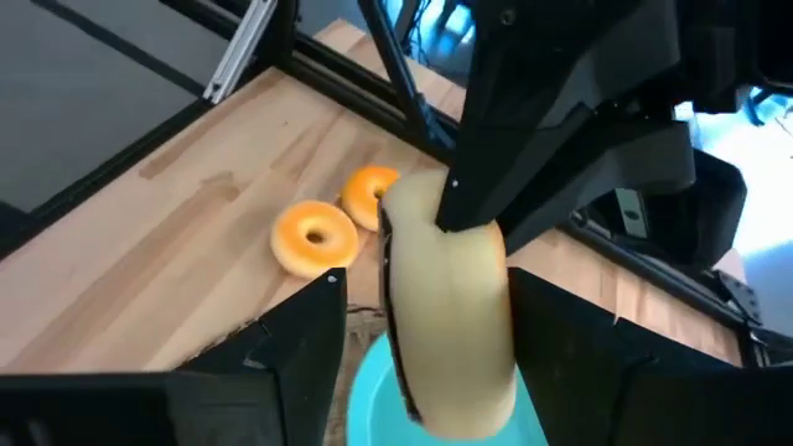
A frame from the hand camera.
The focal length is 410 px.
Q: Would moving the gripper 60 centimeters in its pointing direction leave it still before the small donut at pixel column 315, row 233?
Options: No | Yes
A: No
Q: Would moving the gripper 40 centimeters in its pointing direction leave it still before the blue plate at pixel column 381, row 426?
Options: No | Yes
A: No
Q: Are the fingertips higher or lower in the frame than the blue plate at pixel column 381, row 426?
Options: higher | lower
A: higher
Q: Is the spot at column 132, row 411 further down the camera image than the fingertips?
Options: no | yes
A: yes
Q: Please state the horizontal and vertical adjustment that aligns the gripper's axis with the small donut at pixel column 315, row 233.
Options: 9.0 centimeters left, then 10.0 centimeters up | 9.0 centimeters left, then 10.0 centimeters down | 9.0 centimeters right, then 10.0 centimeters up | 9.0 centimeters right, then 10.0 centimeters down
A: 9.0 centimeters left, then 10.0 centimeters down
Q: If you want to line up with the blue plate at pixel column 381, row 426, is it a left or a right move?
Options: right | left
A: left
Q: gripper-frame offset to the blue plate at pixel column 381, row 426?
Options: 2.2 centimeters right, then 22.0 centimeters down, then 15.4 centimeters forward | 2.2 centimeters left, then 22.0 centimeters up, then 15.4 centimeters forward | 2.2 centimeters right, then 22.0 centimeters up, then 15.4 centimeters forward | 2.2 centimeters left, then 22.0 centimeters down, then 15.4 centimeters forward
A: 2.2 centimeters left, then 22.0 centimeters down, then 15.4 centimeters forward
